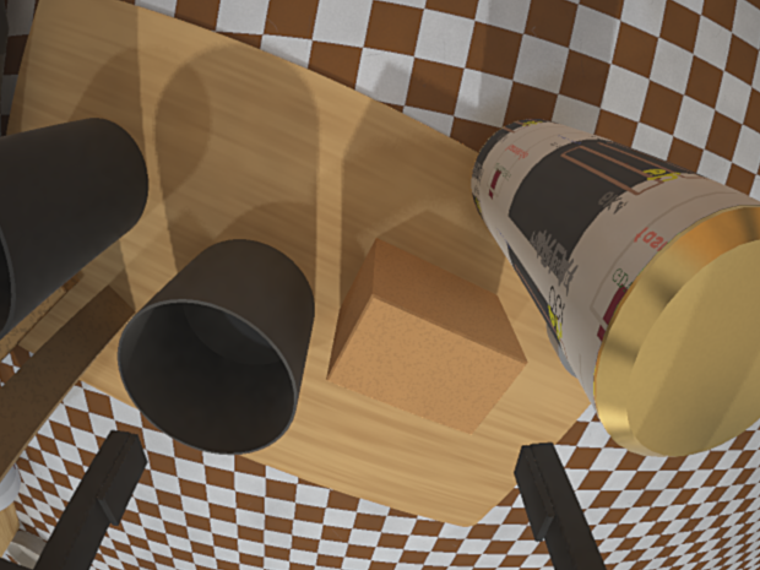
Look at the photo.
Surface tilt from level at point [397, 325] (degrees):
0 degrees
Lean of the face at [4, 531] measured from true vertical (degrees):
0 degrees
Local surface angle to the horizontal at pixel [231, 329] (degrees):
0 degrees
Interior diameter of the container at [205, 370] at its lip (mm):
68 mm
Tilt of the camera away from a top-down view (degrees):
25 degrees
